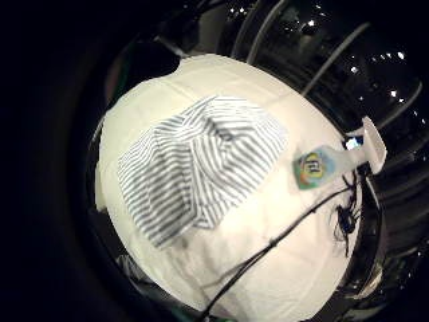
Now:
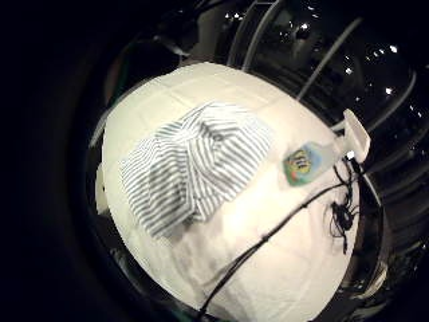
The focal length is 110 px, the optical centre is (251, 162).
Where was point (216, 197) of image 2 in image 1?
[224, 203]
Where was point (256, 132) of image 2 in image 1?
[269, 131]
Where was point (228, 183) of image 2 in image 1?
[238, 188]
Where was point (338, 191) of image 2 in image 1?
[343, 193]
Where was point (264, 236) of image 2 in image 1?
[272, 242]
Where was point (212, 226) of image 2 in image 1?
[218, 232]
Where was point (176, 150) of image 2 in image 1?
[178, 149]
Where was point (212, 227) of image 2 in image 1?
[218, 233]
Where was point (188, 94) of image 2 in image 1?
[191, 86]
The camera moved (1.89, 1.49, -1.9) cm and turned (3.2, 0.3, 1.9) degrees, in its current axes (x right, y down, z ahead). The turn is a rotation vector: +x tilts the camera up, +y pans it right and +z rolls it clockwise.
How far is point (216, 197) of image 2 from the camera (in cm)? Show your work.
Match in image 1: (224, 203)
Lens distortion: small
Corrected for the turn = (224, 203) rotated by (-3.2, -0.3, -1.9) degrees = (224, 211)
Disparity in y = 211 - 197 = 14 px
Pixels from centre = 211 - 162 = 49 px
Depth = (focal length · move down - pixels from centre · move ahead) / disparity = (110 · 1.49 - 49 · (-1.9)) / 14 = (163.9 - (-93.1)) / 14 = 257 / 14 = 18.4 cm
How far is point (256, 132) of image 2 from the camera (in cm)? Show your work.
Match in image 1: (269, 131)
Lens distortion: small
Corrected for the turn = (269, 131) rotated by (-3.2, -0.3, -1.9) degrees = (267, 137)
Disparity in x = 267 - 256 = 11 px
Pixels from centre = 267 - 251 = 16 px
Depth = (focal length · move right - pixels from centre · move ahead) / disparity = (110 · 1.89 - 16 · (-1.9)) / 11 = (207.9 - (-30.4)) / 11 = 238.3 / 11 = 21.7 cm
